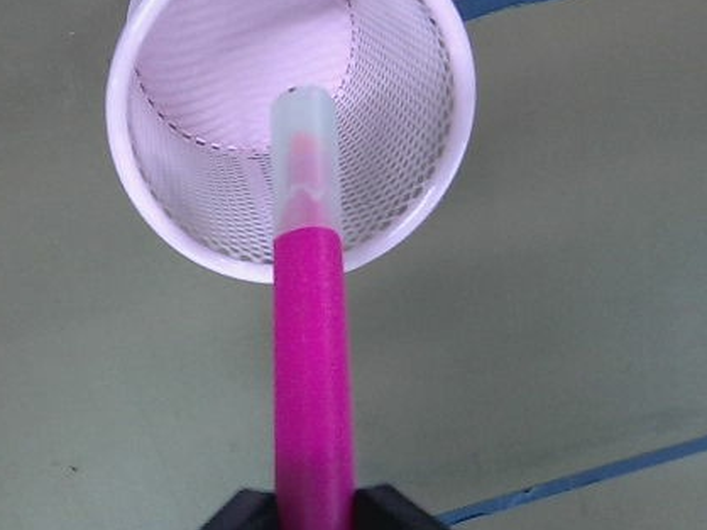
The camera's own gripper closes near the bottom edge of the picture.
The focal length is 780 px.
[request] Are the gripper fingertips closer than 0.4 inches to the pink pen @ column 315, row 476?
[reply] no
